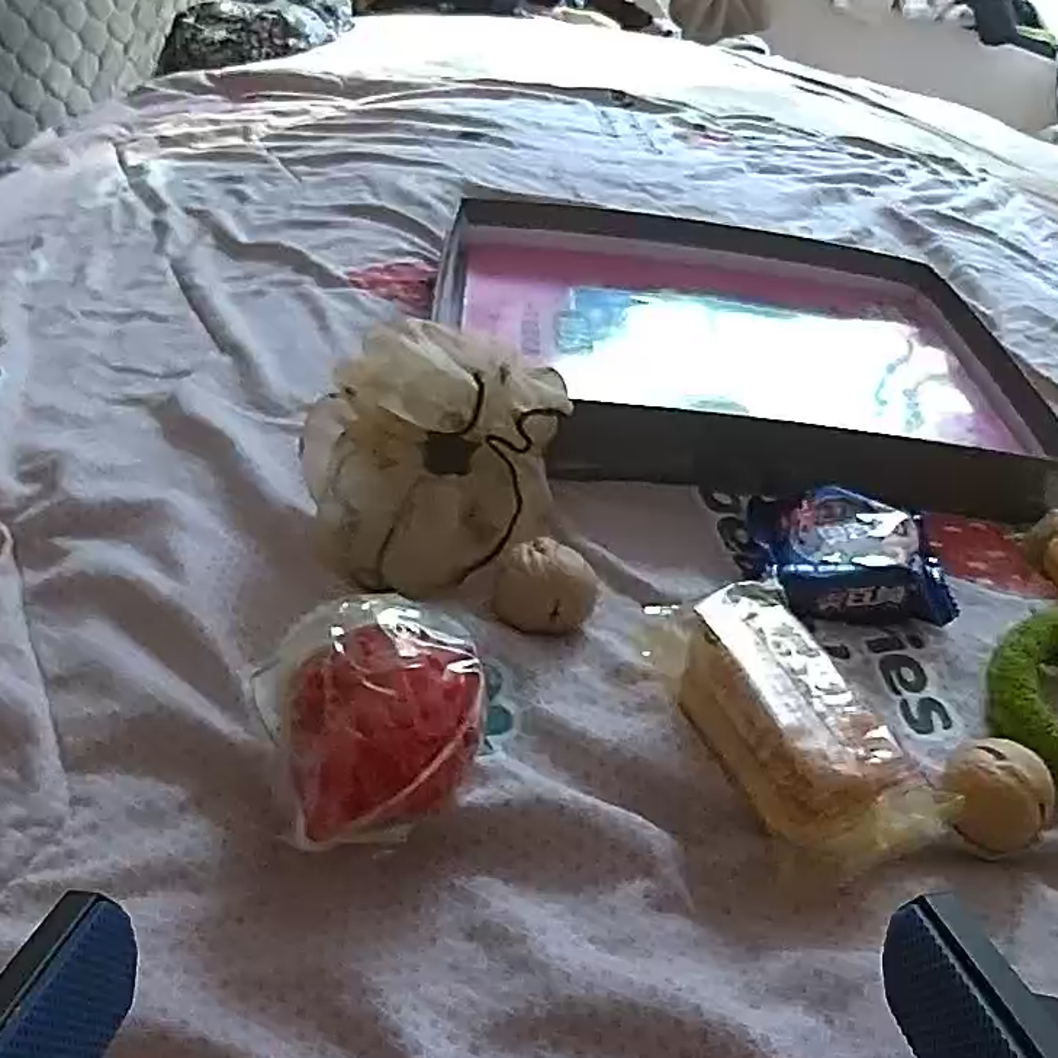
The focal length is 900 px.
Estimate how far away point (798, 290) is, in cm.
50.3
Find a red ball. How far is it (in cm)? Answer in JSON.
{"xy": [380, 722], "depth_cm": 19.6}
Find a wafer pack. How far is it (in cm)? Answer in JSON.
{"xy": [787, 729], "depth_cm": 22.4}
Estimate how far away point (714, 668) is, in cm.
24.7
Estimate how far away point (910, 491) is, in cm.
35.7
